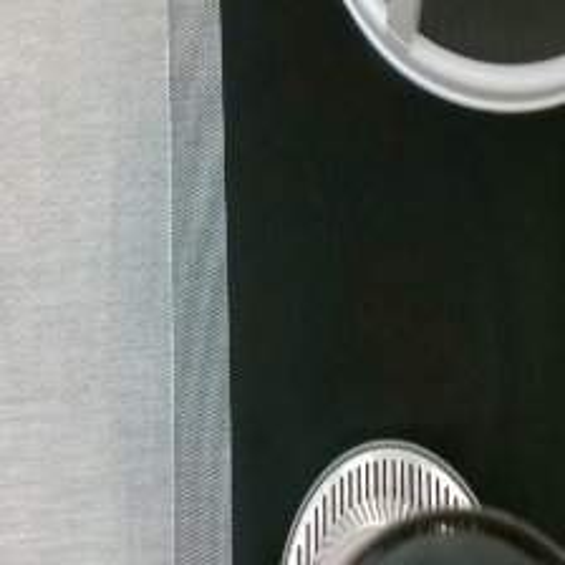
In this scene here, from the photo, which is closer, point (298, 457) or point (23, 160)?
point (298, 457)

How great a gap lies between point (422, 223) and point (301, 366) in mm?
113

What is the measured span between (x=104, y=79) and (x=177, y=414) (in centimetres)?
18.3

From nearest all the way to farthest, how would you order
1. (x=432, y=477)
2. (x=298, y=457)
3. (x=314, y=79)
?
(x=432, y=477)
(x=298, y=457)
(x=314, y=79)

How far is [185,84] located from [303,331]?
0.517ft

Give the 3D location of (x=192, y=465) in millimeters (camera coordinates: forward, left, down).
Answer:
(447, 71, 88)

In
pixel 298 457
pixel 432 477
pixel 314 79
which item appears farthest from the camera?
pixel 314 79

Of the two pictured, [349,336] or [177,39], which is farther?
[177,39]

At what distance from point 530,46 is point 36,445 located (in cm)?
40.0

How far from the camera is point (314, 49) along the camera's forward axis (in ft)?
1.547

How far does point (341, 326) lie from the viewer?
17.67 inches

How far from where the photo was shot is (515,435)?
0.431 m

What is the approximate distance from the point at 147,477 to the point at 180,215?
0.429 ft

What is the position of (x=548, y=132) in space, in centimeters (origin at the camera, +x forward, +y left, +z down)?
(45.1, -18.5, -7.3)

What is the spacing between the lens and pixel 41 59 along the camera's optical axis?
49.0cm

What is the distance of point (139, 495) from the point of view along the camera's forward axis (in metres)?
0.448

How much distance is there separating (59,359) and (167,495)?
106 mm

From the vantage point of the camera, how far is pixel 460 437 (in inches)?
17.08

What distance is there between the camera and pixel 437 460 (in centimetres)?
41.0

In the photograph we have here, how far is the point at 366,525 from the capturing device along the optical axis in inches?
15.40

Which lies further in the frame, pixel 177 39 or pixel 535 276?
pixel 177 39

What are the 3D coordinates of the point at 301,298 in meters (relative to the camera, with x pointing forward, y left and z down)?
(0.453, -0.007, 0.008)

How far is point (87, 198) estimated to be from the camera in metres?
0.475
